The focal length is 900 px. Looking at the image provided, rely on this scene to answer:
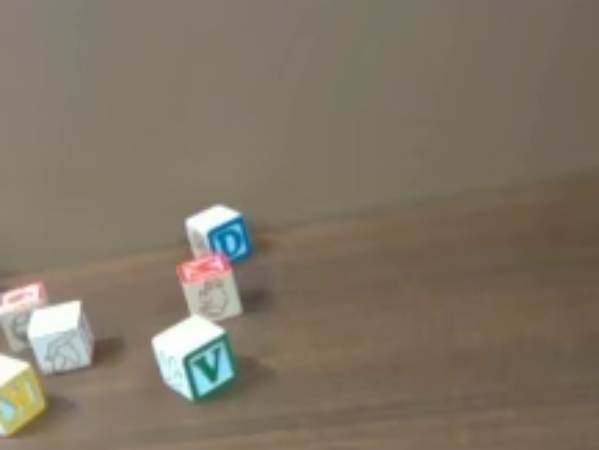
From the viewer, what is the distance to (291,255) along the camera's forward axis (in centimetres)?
56.4

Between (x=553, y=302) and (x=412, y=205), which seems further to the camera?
(x=412, y=205)

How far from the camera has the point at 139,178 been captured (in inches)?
24.07

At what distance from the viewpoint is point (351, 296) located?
503 mm

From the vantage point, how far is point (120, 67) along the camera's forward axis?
0.58 meters

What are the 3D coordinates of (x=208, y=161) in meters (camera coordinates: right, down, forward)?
(-0.063, -0.043, 0.604)

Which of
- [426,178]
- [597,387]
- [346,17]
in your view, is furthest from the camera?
[426,178]

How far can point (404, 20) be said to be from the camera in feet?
1.83

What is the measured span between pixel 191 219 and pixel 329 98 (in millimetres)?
118

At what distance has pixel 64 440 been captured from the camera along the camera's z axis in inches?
17.12

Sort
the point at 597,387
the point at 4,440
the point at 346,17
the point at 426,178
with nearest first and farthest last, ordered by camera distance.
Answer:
the point at 597,387
the point at 4,440
the point at 346,17
the point at 426,178

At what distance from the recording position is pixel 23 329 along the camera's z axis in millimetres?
526

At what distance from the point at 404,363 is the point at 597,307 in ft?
0.32

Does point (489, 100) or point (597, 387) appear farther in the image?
point (489, 100)

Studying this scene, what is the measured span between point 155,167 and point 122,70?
0.07 metres

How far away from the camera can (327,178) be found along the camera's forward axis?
0.61 metres

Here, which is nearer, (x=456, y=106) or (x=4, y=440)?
(x=4, y=440)

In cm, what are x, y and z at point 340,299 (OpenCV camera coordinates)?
(2.2, 4.2, 50.2)

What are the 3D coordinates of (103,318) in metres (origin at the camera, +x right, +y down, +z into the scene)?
(-0.120, 0.057, 0.538)

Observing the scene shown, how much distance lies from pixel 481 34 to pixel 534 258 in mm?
148

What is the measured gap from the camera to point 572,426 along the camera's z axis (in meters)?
0.38

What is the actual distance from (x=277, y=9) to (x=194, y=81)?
7.1 centimetres

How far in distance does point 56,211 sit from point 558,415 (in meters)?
0.38
